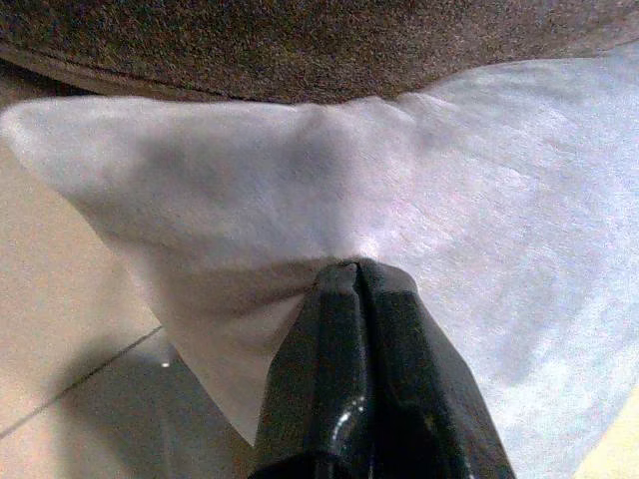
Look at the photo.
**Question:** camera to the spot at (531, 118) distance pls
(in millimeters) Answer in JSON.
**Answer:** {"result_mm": 137}

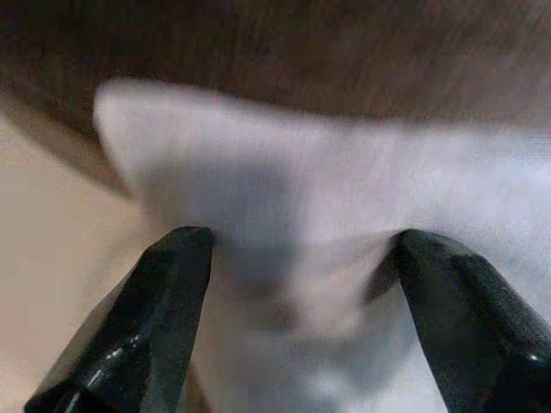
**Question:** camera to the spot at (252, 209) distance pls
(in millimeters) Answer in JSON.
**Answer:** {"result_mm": 95}

